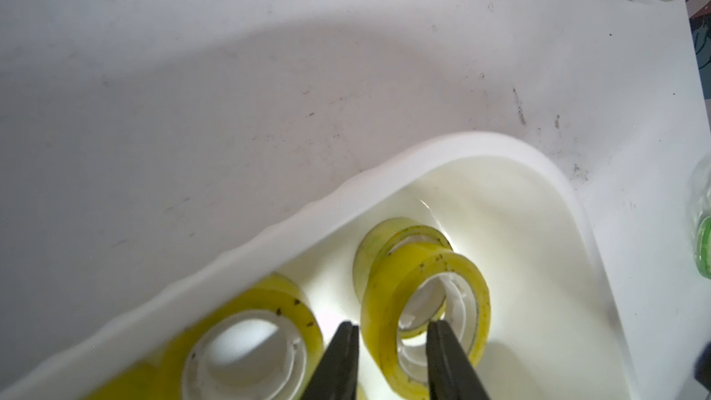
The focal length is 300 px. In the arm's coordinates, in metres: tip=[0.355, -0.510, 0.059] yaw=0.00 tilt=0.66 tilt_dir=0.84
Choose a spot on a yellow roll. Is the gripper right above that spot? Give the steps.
Yellow roll: at (274, 295)
Spot straight below the gripper: (393, 329)
Gap right in the image ≈ -0.035 m
Gap up in the image ≈ 0.010 m
Image right, in the arm's axes = (cos(yaw), sin(yaw)) = (cos(0.00), sin(0.00)) = (1.000, 0.000)
Image up, in the arm's axes = (-sin(yaw), cos(yaw)) = (0.000, 1.000)
Move = gap right × image right + gap up × image up = -0.035 × (1.000, 0.000) + 0.010 × (0.000, 1.000) = (-0.035, 0.010) m
New position = tip + move = (0.355, -0.510) + (-0.035, 0.010) = (0.320, -0.500) m
Length of the move = √((-0.035)² + 0.010²) = 0.036 m
Lined up (within 0.02 m)? 0.036 ≥ 0.02, so no
